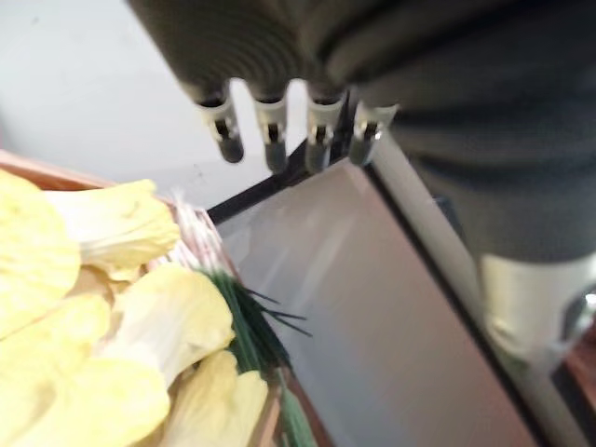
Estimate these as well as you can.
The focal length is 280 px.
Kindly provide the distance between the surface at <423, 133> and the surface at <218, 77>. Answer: approx. 2.5 inches
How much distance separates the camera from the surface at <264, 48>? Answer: approx. 2.9 inches
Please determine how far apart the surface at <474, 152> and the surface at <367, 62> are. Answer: approx. 1.3 inches
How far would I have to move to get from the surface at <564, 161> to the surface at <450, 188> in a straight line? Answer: approx. 1.0 inches
